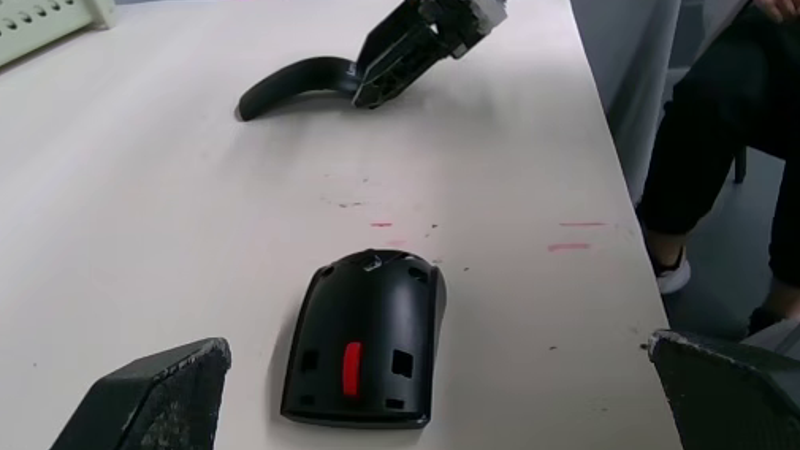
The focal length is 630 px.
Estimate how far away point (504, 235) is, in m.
0.32
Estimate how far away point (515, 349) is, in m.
0.26
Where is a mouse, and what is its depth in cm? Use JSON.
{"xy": [373, 309], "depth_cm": 24.5}
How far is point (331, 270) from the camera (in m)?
0.27
